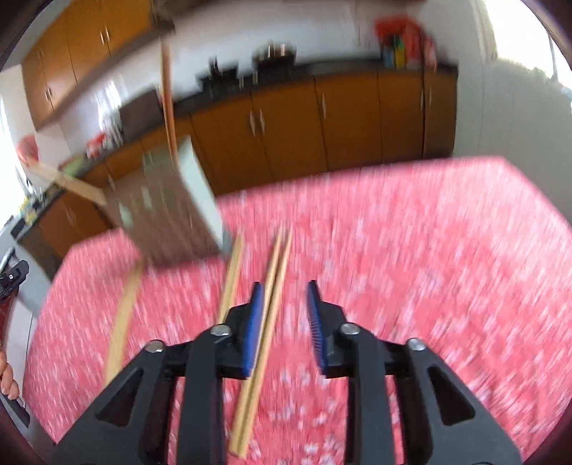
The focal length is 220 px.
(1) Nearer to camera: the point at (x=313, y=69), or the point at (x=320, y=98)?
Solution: the point at (x=320, y=98)
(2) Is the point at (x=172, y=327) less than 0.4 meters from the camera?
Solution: yes
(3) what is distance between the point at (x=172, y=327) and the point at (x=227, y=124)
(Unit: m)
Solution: approximately 1.237 meters
